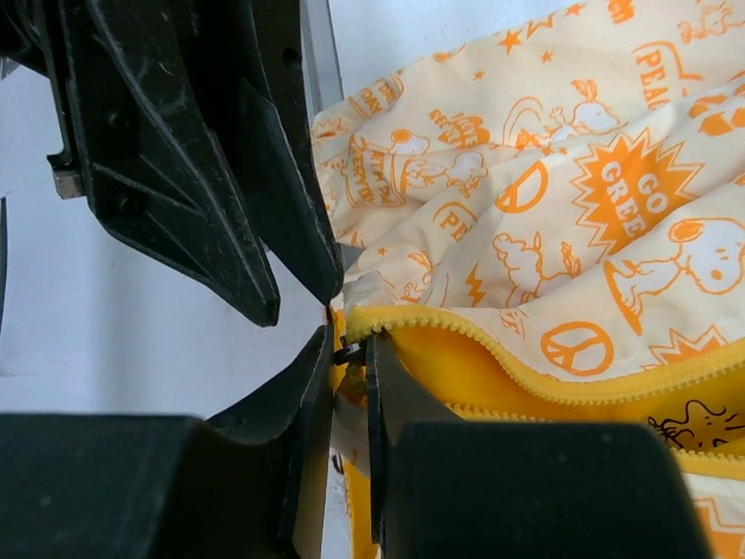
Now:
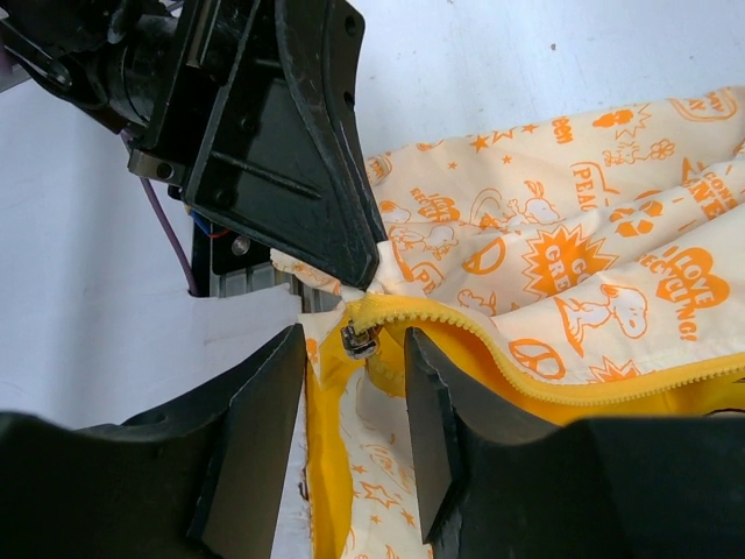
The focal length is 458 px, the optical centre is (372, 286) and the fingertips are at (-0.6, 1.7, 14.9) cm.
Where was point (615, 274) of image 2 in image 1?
[695, 205]
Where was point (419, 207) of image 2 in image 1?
[440, 133]
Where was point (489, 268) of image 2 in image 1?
[529, 203]
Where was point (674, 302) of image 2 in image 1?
out of view
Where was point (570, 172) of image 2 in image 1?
[633, 60]
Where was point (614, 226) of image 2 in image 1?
[696, 123]
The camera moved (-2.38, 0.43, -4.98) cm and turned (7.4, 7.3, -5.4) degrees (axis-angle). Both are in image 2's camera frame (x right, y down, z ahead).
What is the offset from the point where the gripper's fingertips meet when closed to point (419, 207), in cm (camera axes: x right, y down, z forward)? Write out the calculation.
In image 1: (440, 133)
Lens distortion: small
With the camera's turn undone = (440, 133) rotated by (-7.4, -7.3, 5.4) degrees = (391, 202)
Parallax in x = 391 - 419 = -28 px
Pixels from centre = 391 - 372 = 19 px
Depth = (focal length * move right - pixels from centre * move ahead) / parallax = (458 * (-2.38) - 19 * (-4.98)) / (-28) = (-1090.04 - (-94.62)) / (-28) = -995.42 / (-28) = 35.6 cm
Right of the camera = (x - centre x) * depth / focal length = (419 - 372) * 35.6 / 458 = 3.7 cm
Down from the camera = (y - centre y) * depth / focal length = (207 - 286) * 35.6 / 458 = -6.1 cm
From the fingertips = (right, down, depth) - fingertips = (3.7, -6.1, 35.6) - (-0.6, 1.7, 14.9) = (4.3, -7.8, 20.7) cm
Would closing now pinch that exact spot? no
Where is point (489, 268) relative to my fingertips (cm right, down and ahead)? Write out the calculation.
In image 1: (529, 203)
Lens distortion: small
With the camera's turn undone = (529, 203) rotated by (-7.4, -7.3, 5.4) degrees = (469, 277)
Parallax in x = 469 - 489 = -20 px
Pixels from centre = 469 - 372 = 97 px
Depth = (focal length * move right - pixels from centre * move ahead) / parallax = (458 * (-2.38) - 97 * (-4.98)) / (-20) = (-1090.04 - (-483.06)) / (-20) = -606.98 / (-20) = 30.3 cm
Right of the camera = (x - centre x) * depth / focal length = (489 - 372) * 30.3 / 458 = 7.7 cm
Down from the camera = (y - centre y) * depth / focal length = (268 - 286) * 30.3 / 458 = -1.2 cm
From the fingertips = (right, down, depth) - fingertips = (7.7, -1.2, 30.3) - (-0.6, 1.7, 14.9) = (8.3, -2.9, 15.4) cm
Would closing now pinch that exact spot? no
